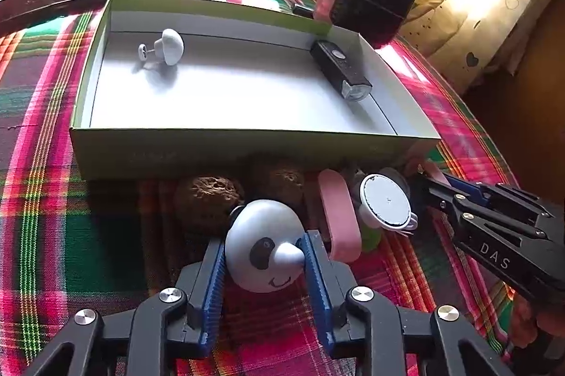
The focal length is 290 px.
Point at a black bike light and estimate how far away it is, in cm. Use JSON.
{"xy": [342, 77], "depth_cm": 22.8}
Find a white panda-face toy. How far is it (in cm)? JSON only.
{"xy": [264, 254], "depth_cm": 11.0}
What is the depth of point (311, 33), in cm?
25.6
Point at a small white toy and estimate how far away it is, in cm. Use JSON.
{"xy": [168, 46], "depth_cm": 17.5}
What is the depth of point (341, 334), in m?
0.07
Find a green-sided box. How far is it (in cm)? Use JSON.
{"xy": [170, 155], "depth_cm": 12.4}
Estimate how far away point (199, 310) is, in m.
0.07
